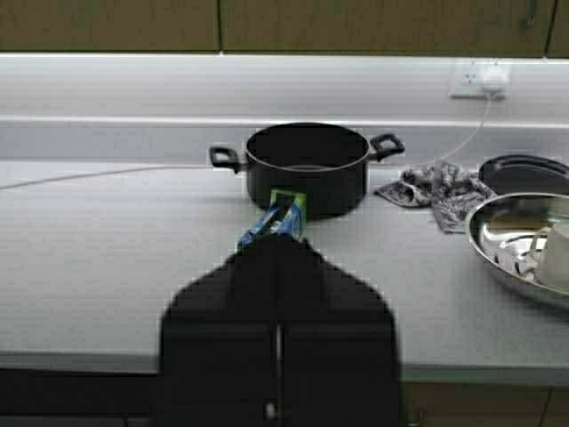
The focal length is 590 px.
Depth of point (158, 290) from the viewer? -> 87.0 centimeters
What is the distance between the camera and point (81, 50)? -> 82.1 centimeters
From where this photo was taken, how far away is point (508, 84)? -> 114.6 centimeters
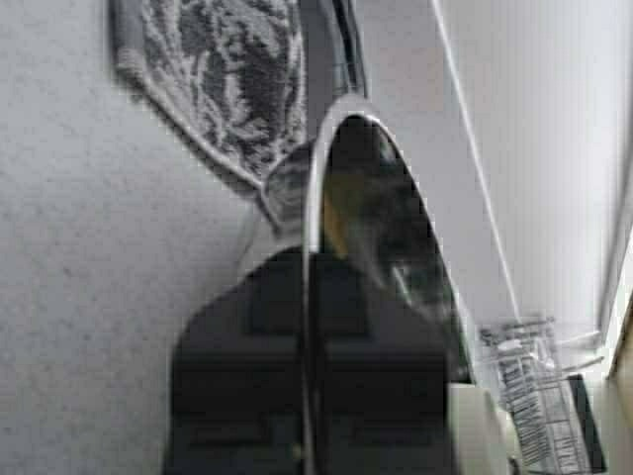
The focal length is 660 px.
Depth of point (438, 160) from the viewer? -> 78.3 centimeters
What is the distance between the camera and point (150, 208)? -> 17.5 centimeters
From where this photo was taken, how far away is point (602, 177)? -> 89.1 centimeters
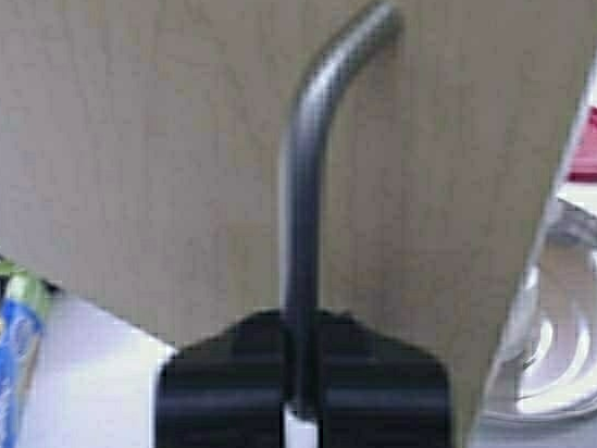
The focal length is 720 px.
Depth of point (115, 366) from the viewer? -> 66.0 centimeters
What is the distance between the camera and point (570, 236)? -> 72.5 centimeters
From where this photo was taken, how far away is point (571, 384)? -> 64.1 centimeters
